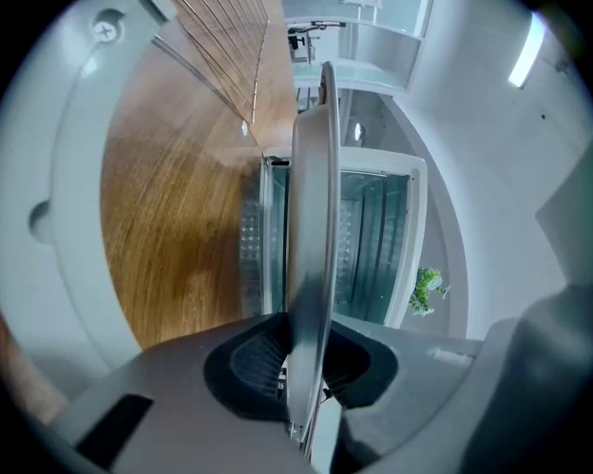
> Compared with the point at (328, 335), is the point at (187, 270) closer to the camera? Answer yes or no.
no
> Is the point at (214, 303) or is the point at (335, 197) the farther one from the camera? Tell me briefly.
The point at (214, 303) lies farther out.
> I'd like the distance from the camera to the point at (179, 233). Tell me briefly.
9.4 cm.
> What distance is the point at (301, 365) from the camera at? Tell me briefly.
8.2 cm or so.
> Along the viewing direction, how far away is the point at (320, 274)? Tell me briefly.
Somewhere near 7.0 cm.
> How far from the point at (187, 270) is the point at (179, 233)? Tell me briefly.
Somewhere around 3.2 cm.
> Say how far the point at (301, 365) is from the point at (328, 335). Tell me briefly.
Straight line: 3.9 cm.
